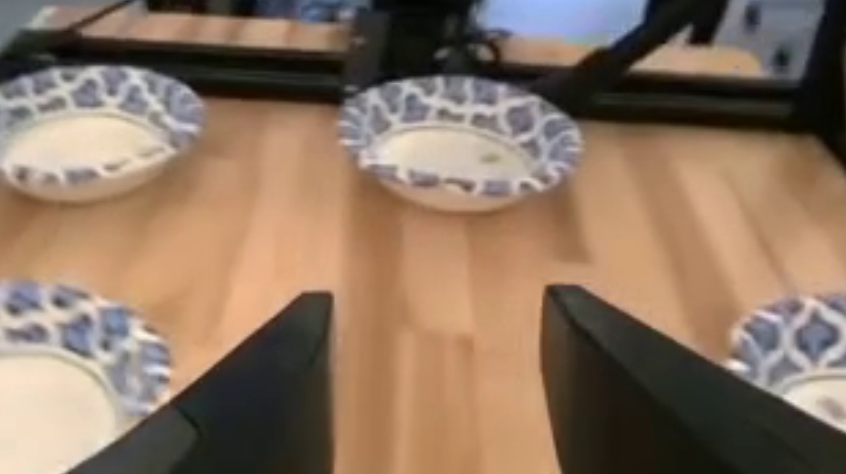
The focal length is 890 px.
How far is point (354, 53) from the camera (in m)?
0.813
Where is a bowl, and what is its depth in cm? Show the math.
Pixel: (458, 138)
Edge pixels: (343, 145), (581, 145)
Apparent size = 581 - 343 = 238 px
True size: about 18.0 cm
Distance = focal length * true size / apparent size = 890 * 18.0 / 238 = 67.3 cm
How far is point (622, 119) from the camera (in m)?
0.798
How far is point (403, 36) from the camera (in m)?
0.790
